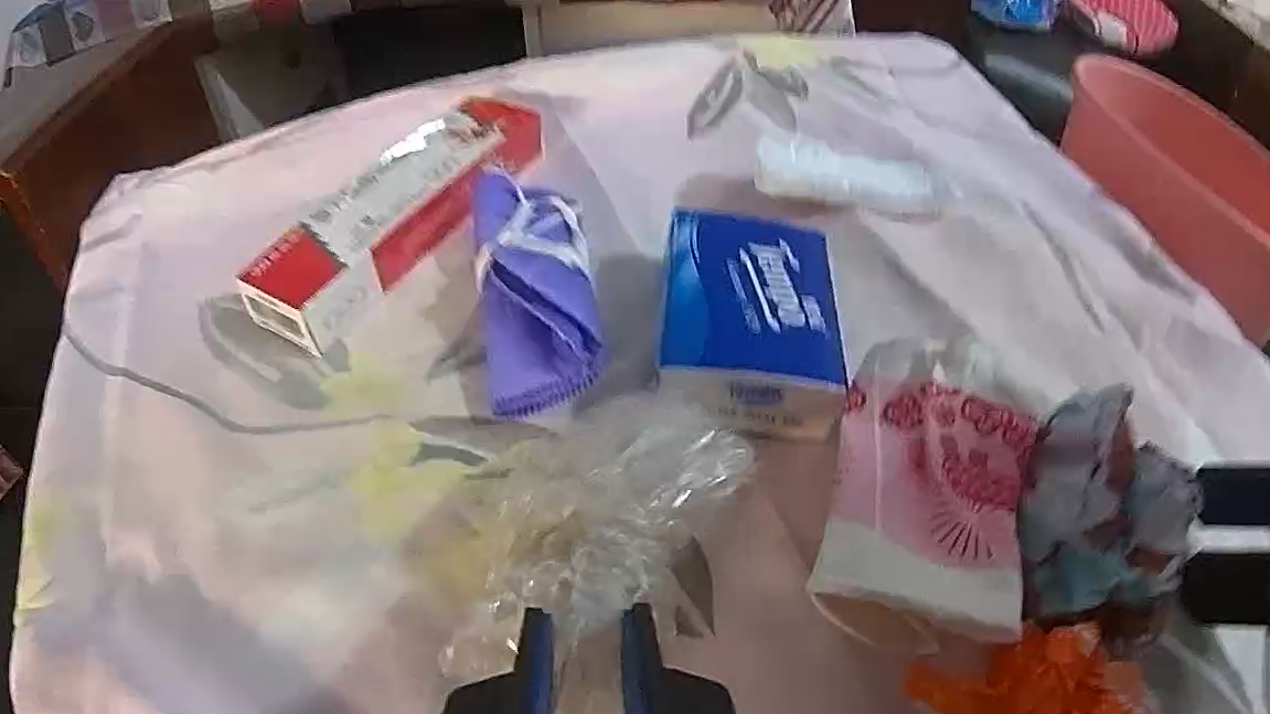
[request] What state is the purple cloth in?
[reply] Rolled up and tied
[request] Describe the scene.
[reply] A table with a pale floral cover holds a scattering of small items, including a long red-and-white box, a tied purple cloth, a blue box and a pink-and-white paper cup. Crumpled clear plastic lies near the dark gripper jaws at the bottom, and crumpled grey and orange items sit at the lower right. A reddish bin stands beside the table on the right.
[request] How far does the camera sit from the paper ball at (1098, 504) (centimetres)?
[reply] 13.6
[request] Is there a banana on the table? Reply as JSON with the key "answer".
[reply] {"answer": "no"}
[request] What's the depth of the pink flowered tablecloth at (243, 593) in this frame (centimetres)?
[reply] 17.3
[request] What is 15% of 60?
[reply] 15% of 60 is 9.
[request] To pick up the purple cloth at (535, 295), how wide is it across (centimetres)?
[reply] 3.6
